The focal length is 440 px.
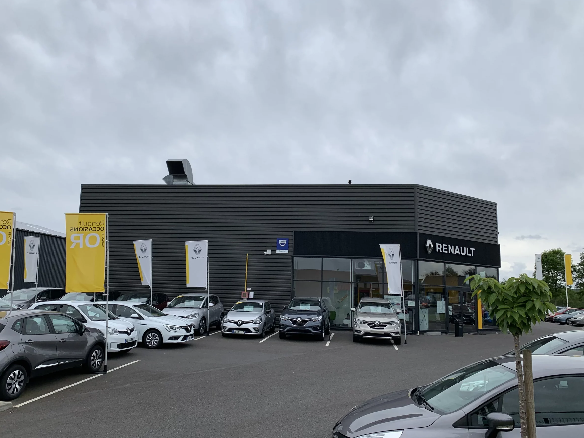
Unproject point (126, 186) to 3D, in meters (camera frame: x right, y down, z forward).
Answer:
(-9.00, -1.79, 24.08)

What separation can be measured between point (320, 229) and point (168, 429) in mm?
16842

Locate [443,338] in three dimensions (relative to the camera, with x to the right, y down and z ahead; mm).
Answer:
(6640, 5232, 19500)

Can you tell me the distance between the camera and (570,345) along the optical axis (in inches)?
248

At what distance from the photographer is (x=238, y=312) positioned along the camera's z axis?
1741 cm

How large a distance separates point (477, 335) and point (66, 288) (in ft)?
62.6

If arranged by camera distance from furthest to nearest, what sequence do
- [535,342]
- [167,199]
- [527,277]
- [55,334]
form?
[167,199] > [55,334] > [535,342] > [527,277]

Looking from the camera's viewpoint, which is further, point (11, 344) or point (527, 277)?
point (11, 344)

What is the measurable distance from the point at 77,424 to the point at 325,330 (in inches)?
486

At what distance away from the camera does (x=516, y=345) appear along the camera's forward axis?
345 centimetres

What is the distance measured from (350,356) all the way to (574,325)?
2949 centimetres

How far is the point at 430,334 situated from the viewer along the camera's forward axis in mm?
20999

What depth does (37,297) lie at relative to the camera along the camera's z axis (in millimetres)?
19758

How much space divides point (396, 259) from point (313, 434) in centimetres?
1329

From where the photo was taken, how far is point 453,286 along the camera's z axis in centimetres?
2277

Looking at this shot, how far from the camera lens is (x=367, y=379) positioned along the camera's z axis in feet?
31.8

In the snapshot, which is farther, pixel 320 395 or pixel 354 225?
pixel 354 225

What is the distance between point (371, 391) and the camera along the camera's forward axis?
849 cm

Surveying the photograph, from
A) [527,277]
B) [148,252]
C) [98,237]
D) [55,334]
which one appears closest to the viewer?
[527,277]

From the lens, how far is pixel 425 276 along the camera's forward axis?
21.9 m

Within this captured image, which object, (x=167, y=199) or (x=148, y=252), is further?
(x=167, y=199)

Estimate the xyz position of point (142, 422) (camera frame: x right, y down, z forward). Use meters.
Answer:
(-2.15, 2.92, 6.37)

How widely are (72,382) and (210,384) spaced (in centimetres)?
279
